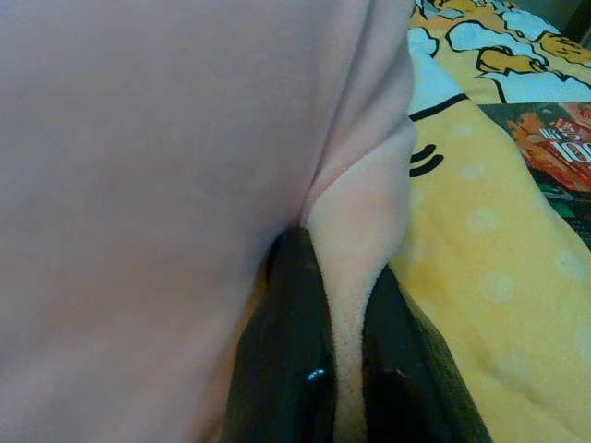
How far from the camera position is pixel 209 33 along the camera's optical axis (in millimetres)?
66

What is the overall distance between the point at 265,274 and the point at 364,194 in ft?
0.101

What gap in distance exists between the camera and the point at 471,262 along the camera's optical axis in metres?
0.134

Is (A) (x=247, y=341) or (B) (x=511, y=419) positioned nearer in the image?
(A) (x=247, y=341)

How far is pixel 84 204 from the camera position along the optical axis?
0.065 m

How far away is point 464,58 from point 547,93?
3.74 inches

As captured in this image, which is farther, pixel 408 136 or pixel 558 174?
pixel 558 174

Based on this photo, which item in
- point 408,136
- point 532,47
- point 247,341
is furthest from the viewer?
point 532,47

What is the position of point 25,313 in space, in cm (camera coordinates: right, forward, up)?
(-4.7, 6.5, -1.7)

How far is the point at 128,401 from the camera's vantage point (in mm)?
76

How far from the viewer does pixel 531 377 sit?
0.372ft

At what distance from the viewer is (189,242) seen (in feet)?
0.248

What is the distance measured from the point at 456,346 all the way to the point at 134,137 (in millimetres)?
111

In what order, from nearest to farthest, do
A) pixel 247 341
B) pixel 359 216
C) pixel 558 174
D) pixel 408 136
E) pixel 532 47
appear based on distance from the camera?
1. pixel 247 341
2. pixel 359 216
3. pixel 408 136
4. pixel 558 174
5. pixel 532 47

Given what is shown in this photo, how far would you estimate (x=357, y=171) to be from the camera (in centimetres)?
9.4

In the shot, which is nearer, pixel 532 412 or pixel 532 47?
pixel 532 412

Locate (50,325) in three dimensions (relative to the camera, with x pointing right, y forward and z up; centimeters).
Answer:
(-4.4, 6.8, -1.9)

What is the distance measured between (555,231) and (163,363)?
0.142 m

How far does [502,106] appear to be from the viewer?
0.330 m

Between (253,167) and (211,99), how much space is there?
17 mm

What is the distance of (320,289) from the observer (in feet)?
0.224

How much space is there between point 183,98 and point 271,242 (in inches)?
1.52

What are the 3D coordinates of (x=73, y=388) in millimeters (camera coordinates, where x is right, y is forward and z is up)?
(-42, 70, -32)
